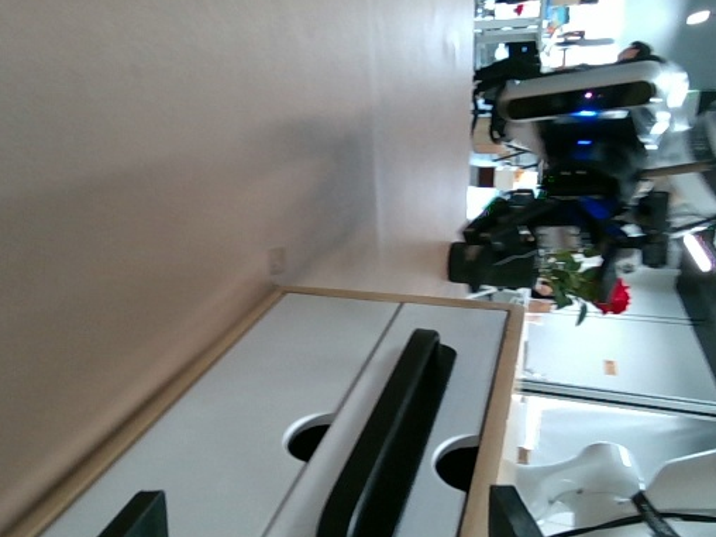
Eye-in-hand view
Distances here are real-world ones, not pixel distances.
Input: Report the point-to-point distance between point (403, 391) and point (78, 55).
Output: 8.9 inches
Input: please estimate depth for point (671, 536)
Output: 33.0 inches
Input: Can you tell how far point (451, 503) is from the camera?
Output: 9.5 inches
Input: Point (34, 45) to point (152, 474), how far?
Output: 8.2 inches
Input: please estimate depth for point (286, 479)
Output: 10.4 inches
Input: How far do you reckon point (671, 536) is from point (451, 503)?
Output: 32.2 inches
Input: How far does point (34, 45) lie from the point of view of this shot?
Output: 9.6 inches
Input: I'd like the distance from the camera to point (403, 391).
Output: 10.6 inches
